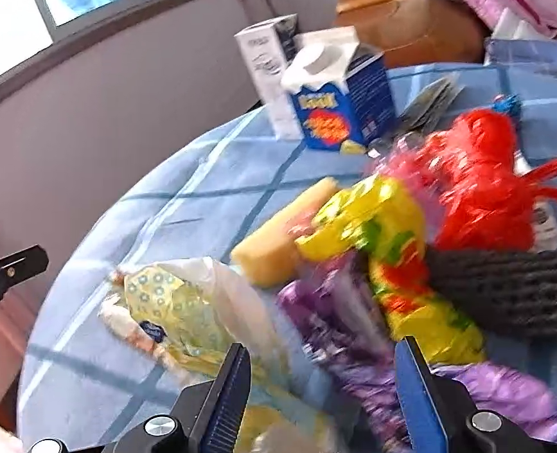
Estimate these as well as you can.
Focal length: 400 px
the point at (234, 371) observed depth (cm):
9.9
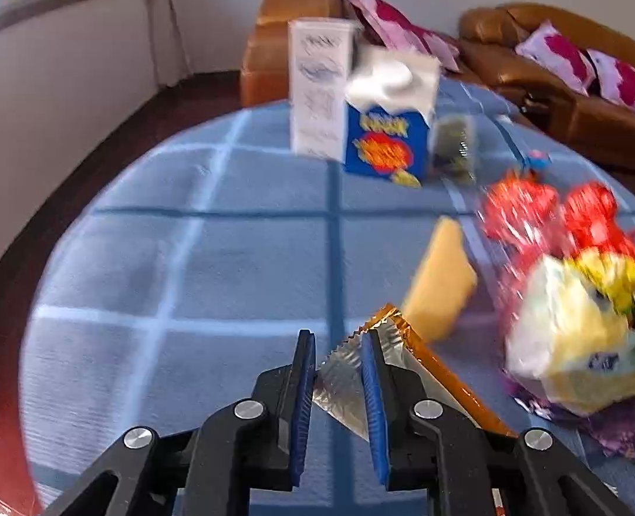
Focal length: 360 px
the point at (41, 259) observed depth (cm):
109.1
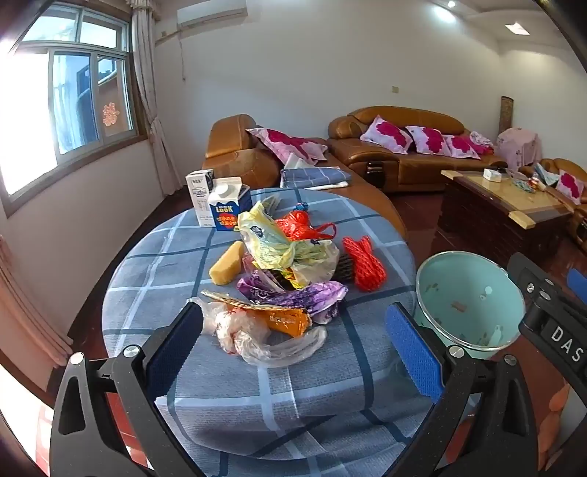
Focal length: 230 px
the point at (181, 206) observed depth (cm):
211.8
